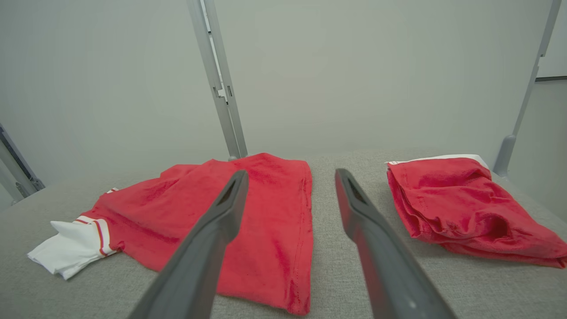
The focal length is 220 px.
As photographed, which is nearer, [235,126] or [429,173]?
[429,173]

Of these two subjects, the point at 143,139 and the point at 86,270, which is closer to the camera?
the point at 86,270

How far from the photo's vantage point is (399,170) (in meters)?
0.290

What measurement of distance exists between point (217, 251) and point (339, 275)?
0.666ft

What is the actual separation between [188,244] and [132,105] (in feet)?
3.102

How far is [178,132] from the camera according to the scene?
0.849 m

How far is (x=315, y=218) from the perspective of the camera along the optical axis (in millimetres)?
306

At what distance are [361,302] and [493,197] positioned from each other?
23.2 cm

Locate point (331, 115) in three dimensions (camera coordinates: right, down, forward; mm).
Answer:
(170, -148, 764)

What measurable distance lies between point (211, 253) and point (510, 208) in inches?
14.30

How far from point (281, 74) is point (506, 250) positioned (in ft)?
2.205

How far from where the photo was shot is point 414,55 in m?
0.660

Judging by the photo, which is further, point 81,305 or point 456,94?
point 456,94

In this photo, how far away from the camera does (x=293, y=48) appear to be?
68.2 cm

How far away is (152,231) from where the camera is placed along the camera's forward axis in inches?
11.81

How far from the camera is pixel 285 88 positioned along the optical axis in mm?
738

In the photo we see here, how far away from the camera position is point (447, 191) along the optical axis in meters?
0.263

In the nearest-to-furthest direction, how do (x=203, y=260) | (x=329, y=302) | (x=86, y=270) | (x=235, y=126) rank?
(x=203, y=260) < (x=329, y=302) < (x=86, y=270) < (x=235, y=126)

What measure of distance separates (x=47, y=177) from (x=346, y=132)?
139.7 centimetres

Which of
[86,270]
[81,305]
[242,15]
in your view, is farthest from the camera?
[242,15]

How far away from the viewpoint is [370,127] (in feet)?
2.530

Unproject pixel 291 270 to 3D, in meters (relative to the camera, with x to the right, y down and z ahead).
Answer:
(0.009, 0.111, 0.214)

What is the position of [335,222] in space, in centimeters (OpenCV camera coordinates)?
(7.2, 8.7, 29.5)
